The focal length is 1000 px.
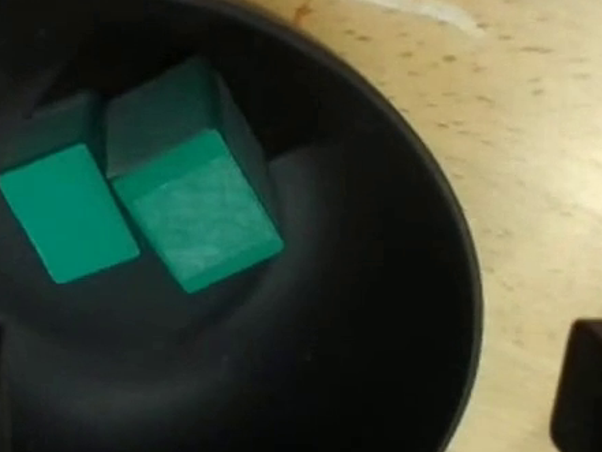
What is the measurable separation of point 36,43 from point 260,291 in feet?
0.295

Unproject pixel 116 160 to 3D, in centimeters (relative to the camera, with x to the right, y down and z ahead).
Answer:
(-4.2, -1.5, 22.9)

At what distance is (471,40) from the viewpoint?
10.35 inches

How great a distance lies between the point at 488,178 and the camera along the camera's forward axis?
28.0 centimetres

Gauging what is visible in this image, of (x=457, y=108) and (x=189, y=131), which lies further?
(x=457, y=108)

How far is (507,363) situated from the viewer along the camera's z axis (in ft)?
1.009

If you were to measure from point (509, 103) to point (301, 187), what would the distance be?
2.22 inches

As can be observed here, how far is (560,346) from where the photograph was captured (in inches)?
12.00

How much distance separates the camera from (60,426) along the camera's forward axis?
0.931 ft

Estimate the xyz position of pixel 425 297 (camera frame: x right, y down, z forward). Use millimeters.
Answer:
(28, 16, 236)

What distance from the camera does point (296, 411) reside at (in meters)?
0.267

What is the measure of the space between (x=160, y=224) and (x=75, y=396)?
3.34 inches

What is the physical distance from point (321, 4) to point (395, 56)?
23 mm

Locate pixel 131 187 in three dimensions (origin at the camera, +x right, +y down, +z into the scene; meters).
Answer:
(-0.038, -0.009, 0.224)

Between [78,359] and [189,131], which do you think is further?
[78,359]

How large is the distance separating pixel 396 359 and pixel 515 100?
74 mm

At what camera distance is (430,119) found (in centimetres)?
27.1

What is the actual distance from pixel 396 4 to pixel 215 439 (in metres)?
0.123

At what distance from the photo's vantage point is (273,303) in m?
0.277

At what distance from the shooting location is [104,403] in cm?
28.7
